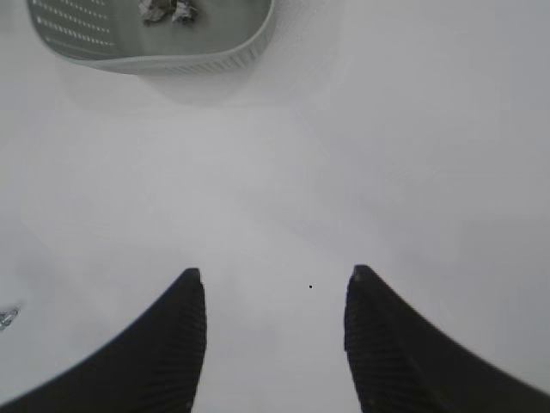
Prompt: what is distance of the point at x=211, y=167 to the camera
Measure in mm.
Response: ~341 millimetres

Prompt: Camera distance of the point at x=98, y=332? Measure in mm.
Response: ~356 millimetres

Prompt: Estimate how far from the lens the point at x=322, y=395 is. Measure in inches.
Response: ~13.6 inches

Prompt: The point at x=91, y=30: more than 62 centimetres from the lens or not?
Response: no

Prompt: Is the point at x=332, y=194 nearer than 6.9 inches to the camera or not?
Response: no

